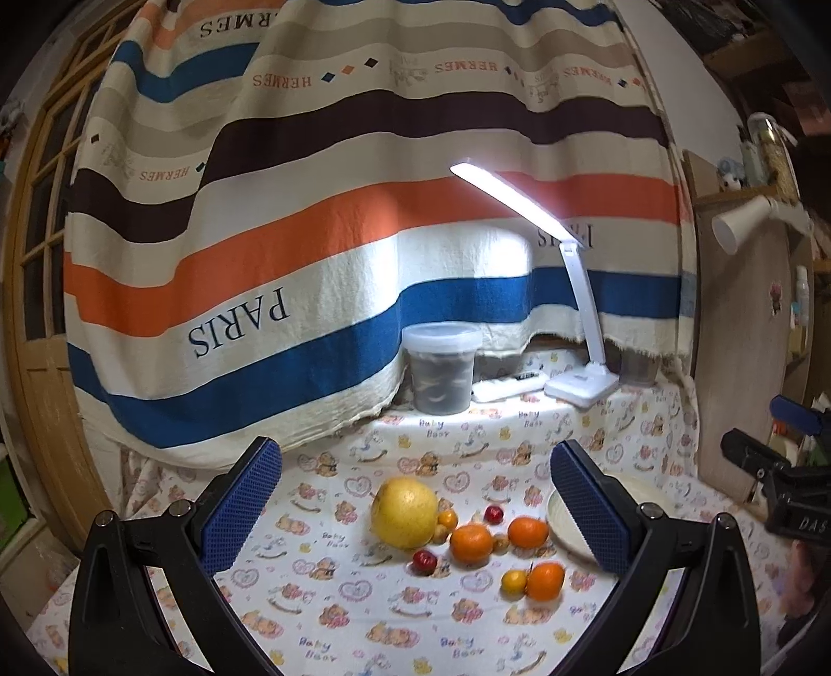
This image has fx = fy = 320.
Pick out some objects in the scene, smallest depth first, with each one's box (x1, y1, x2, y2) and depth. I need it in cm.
- orange tangerine: [525, 563, 565, 602]; 22.9 cm
- small yellow citrus fruit: [501, 569, 527, 595]; 24.9 cm
- orange tangerine: [449, 524, 493, 563]; 30.4 cm
- orange tangerine: [507, 516, 549, 549]; 31.0 cm
- yellow pomelo: [371, 477, 438, 549]; 31.7 cm
- white plate: [547, 474, 675, 562]; 33.3 cm
- small yellow citrus fruit: [438, 509, 459, 531]; 36.6 cm
- plastic bucket with lid: [402, 322, 482, 415]; 38.0 cm
- white desk lamp: [450, 161, 619, 408]; 41.2 cm

